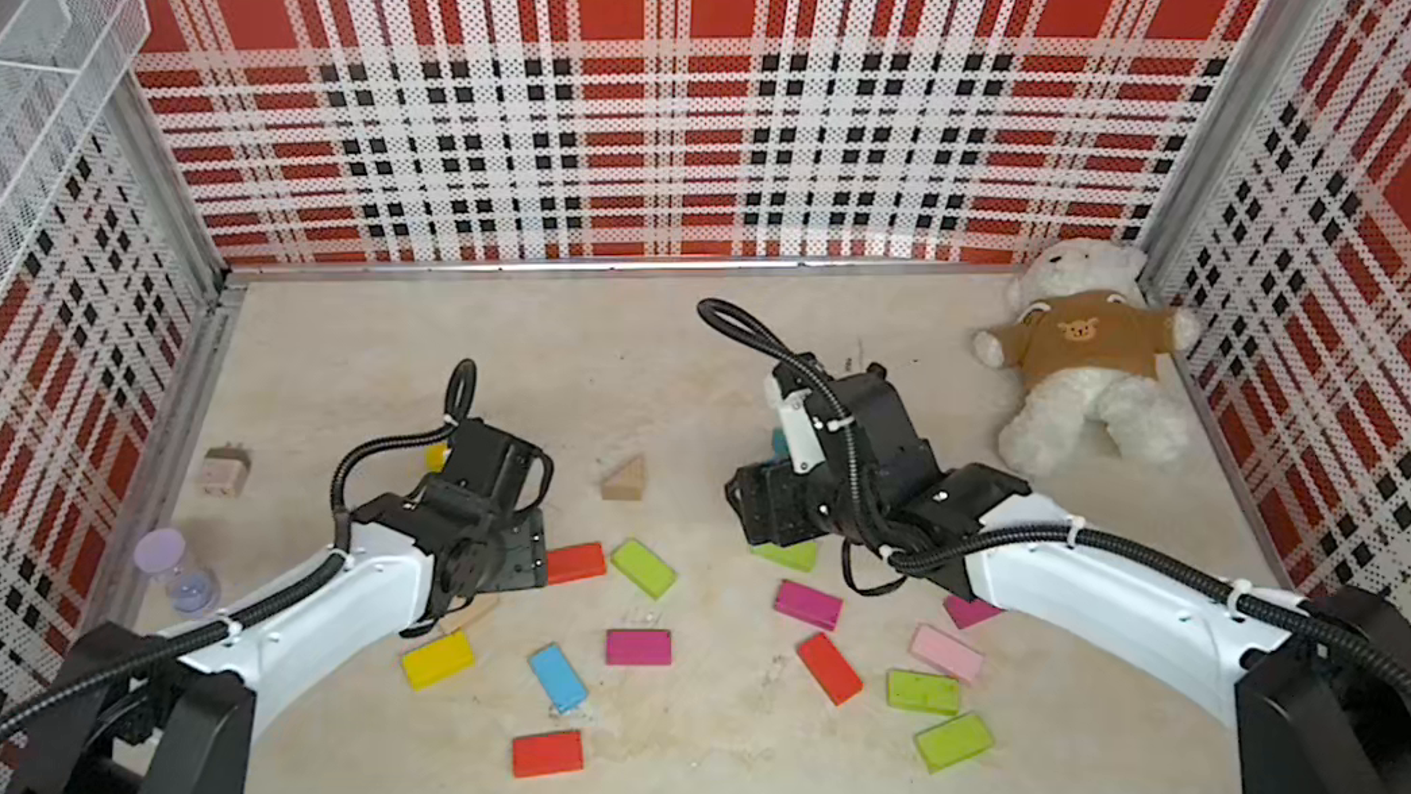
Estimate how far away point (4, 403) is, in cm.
88.5
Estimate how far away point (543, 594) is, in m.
0.961
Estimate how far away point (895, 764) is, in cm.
85.8
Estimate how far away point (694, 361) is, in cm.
115.2
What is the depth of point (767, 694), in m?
0.895
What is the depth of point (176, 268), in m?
1.214
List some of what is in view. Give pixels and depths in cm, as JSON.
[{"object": "magenta block", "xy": [621, 647], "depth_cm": 91.9}, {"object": "yellow rectangular block", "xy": [438, 658], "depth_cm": 91.4}, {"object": "lime green block lowest", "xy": [953, 739], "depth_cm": 86.6}, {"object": "blue rectangular block", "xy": [562, 682], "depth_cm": 90.3}, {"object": "lime green block", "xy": [632, 558], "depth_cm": 97.4}, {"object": "lilac round block", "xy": [151, 548], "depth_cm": 89.2}]
